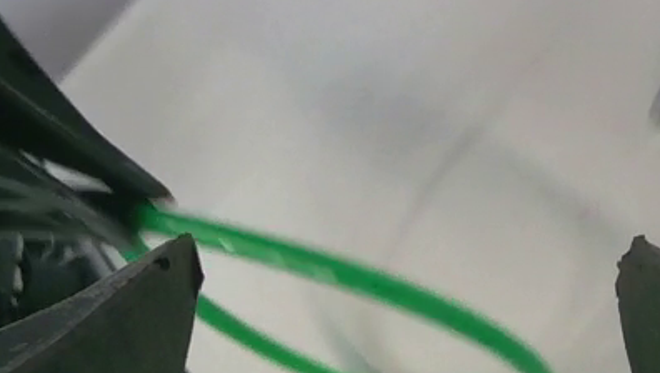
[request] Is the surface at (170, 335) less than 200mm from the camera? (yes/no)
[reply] yes
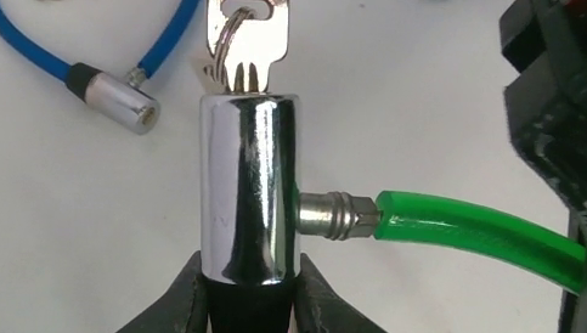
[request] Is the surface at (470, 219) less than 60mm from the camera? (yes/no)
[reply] no
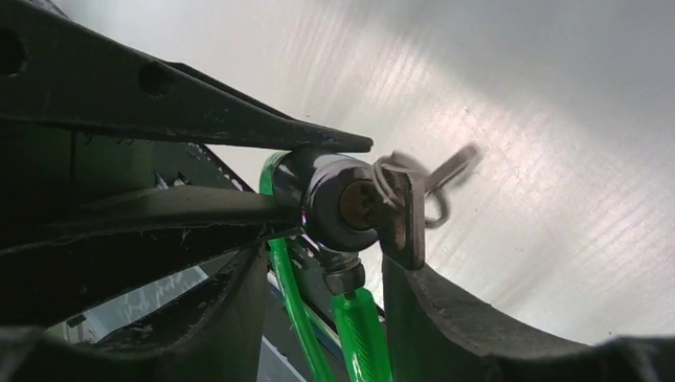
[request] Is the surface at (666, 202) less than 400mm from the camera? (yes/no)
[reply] yes
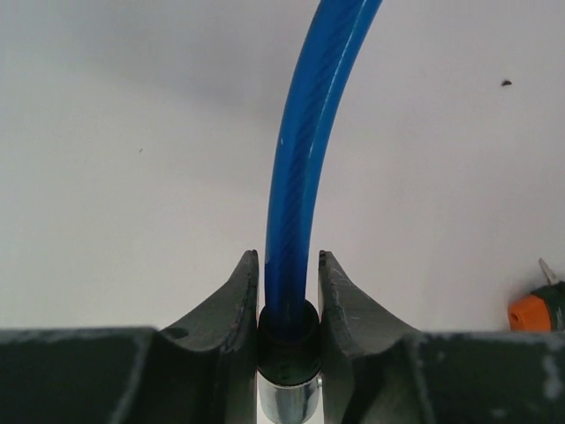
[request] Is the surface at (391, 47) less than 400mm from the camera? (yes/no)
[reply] yes
